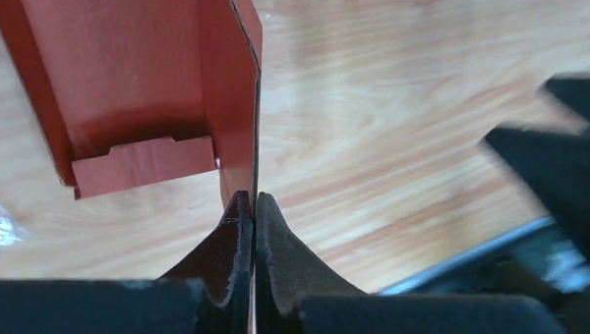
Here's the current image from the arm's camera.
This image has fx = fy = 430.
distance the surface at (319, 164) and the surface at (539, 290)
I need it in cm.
26
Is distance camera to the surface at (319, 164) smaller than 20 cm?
no
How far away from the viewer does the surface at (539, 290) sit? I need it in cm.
41
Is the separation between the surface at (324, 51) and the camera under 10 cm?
no
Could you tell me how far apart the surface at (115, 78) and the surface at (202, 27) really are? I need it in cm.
5
